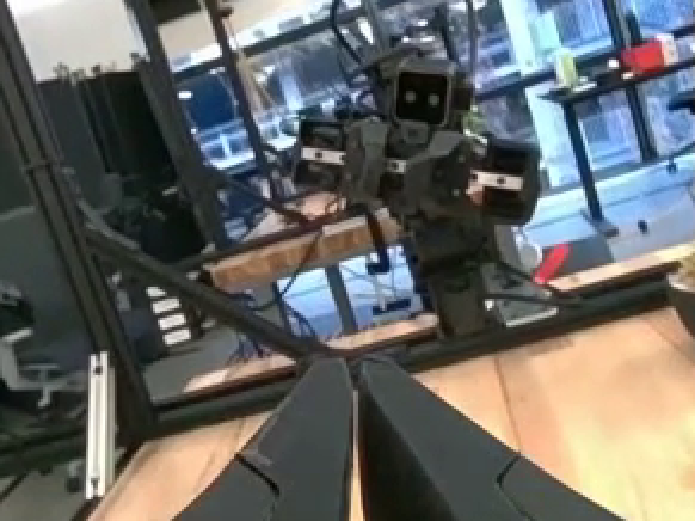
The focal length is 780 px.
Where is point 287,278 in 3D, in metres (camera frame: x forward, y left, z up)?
(1.855, 0.146, -0.043)

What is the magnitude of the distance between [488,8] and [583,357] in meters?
4.154

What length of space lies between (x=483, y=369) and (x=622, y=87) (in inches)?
162.78

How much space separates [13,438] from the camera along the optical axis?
895 mm

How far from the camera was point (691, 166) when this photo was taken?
452.5 centimetres

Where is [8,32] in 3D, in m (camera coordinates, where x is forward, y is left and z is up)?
(0.736, 0.331, 0.222)

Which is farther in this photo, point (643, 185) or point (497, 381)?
point (643, 185)

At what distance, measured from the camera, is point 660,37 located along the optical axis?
14.488 feet

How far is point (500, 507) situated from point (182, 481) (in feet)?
2.172

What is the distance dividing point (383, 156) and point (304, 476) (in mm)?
537

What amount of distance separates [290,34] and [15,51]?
407.0 cm

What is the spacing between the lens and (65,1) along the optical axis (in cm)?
435.8

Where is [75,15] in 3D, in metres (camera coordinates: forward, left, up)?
(4.372, 1.568, 1.406)

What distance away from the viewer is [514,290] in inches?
31.54

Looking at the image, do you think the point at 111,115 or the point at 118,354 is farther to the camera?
the point at 111,115

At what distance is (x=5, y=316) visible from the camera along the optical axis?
0.951 metres

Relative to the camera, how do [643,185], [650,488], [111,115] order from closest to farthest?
[650,488], [111,115], [643,185]

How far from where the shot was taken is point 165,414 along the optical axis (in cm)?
83.5

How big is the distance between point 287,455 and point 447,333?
28.02 inches

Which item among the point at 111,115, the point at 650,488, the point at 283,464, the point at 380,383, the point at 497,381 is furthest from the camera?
the point at 111,115

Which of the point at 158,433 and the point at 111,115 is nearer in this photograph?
the point at 158,433

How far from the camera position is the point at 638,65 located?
4.413 metres

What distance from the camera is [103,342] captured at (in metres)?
0.793
